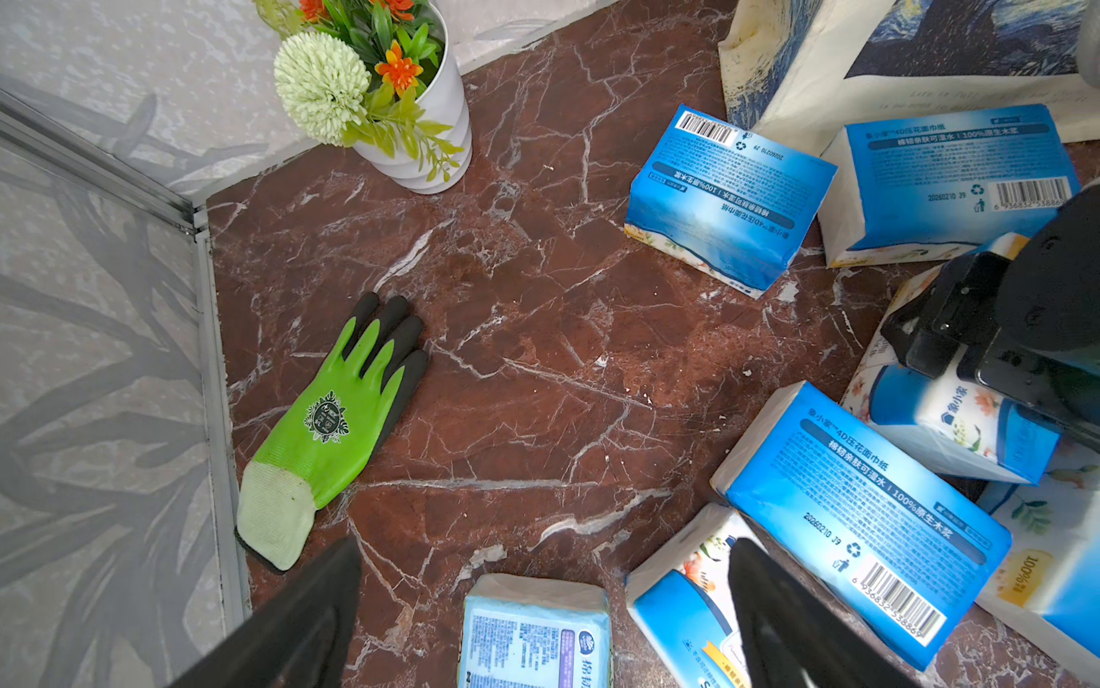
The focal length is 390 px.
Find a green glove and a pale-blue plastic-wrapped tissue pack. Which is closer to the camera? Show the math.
Green glove: pixel (315, 452), depth: about 35.3 cm
Pale-blue plastic-wrapped tissue pack: pixel (536, 626), depth: about 25.5 cm
Compare the depths: 25.5 < 35.3
Closer to the camera: pale-blue plastic-wrapped tissue pack
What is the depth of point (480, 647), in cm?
25.7
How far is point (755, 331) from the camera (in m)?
0.34
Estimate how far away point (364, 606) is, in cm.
33.1
